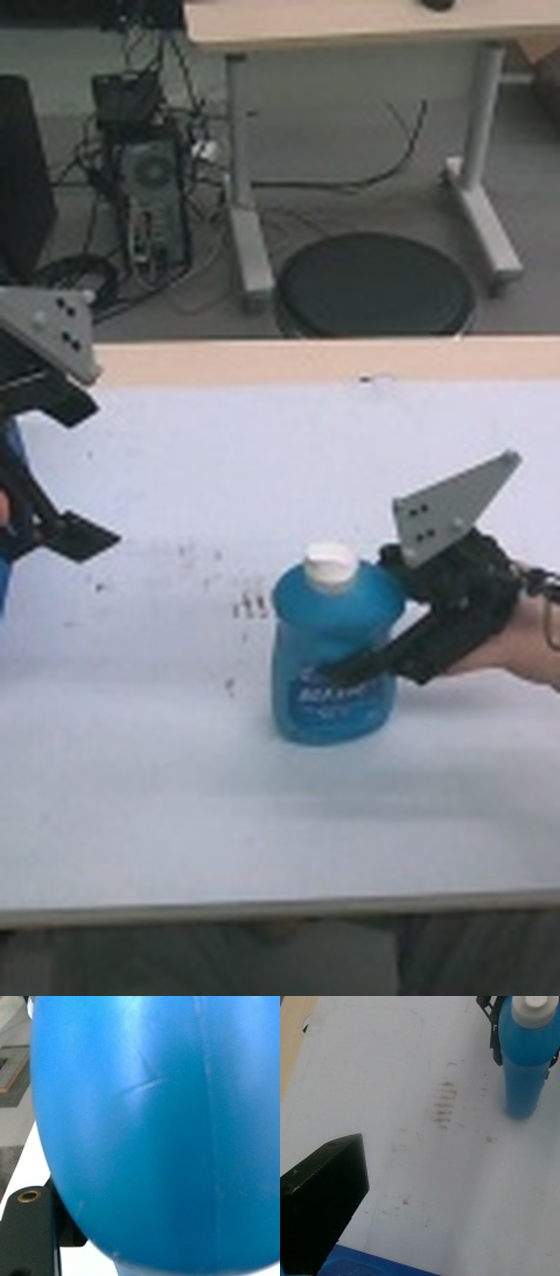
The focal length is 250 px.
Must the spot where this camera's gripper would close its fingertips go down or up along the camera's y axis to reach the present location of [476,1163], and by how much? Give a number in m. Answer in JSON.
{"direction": "down", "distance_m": 0.030}

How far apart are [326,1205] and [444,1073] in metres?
0.334

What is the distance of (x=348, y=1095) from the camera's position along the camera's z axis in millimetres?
417

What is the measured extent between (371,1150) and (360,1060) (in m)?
0.151

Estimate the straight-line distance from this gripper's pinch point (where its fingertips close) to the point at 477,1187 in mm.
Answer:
238

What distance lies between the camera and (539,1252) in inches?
11.72

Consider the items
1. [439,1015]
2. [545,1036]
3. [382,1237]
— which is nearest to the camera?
[545,1036]

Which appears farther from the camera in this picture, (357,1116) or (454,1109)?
(357,1116)

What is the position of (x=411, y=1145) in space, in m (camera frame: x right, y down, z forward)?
(-0.011, 0.014, 0.372)

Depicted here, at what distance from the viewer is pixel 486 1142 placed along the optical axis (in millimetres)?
345

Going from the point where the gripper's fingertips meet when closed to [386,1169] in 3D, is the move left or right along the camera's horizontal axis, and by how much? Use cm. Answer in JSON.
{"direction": "left", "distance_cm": 7.2}

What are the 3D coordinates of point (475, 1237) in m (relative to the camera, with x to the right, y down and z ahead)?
(0.072, 0.133, 0.322)

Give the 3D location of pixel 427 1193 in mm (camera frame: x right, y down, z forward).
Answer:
(11, 80, 351)

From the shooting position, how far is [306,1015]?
1.630 ft

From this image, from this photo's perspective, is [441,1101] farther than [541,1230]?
Yes

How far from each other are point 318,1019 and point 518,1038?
396 mm

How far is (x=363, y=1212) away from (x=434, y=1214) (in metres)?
0.101

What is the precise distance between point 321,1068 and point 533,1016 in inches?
14.43

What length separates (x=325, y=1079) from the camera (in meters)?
0.436

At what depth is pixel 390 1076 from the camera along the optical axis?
0.406 metres

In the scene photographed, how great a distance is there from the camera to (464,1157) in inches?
13.71

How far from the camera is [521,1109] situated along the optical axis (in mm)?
305

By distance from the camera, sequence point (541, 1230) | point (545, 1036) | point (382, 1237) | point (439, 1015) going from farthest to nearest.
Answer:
point (439, 1015) > point (382, 1237) > point (541, 1230) > point (545, 1036)

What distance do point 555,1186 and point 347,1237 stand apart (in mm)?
292

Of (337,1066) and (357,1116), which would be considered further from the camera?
(337,1066)

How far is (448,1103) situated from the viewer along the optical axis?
1.218ft

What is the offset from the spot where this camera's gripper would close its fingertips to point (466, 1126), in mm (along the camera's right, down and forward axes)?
(40, -22, 246)
